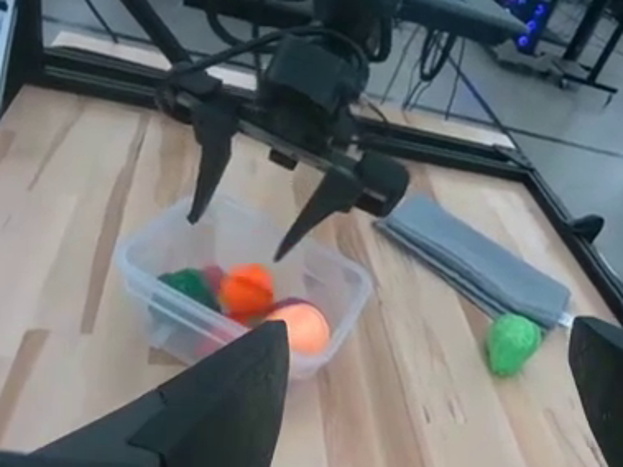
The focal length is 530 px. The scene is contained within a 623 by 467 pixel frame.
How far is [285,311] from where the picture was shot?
0.394m

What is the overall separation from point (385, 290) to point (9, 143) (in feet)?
1.372

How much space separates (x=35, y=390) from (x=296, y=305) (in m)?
0.187

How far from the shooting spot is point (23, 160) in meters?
0.578

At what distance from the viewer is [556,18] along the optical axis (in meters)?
4.970

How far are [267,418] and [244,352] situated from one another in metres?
0.013

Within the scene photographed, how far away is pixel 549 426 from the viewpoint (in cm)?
46.6

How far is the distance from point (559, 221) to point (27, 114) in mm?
707

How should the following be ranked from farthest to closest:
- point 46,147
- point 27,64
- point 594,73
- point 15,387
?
1. point 594,73
2. point 27,64
3. point 46,147
4. point 15,387

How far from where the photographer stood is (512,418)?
46.2cm

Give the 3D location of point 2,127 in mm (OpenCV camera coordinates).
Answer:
(-324, -112, 611)

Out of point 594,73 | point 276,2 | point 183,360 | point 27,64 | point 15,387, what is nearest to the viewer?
point 15,387

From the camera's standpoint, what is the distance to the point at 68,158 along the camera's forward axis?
59.9 cm

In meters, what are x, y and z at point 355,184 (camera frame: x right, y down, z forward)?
(0.033, -0.034, 0.380)

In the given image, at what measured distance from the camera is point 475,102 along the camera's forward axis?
368.1cm

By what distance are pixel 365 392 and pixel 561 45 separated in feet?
17.832

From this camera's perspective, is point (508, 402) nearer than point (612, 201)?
Yes

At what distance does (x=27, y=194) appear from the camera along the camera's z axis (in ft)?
1.772

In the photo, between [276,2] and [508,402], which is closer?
[508,402]

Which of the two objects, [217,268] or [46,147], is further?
[46,147]

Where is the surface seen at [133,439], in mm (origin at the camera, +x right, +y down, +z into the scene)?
(-20, 24, 63)

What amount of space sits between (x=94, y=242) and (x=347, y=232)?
263 millimetres

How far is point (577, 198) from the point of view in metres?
2.987
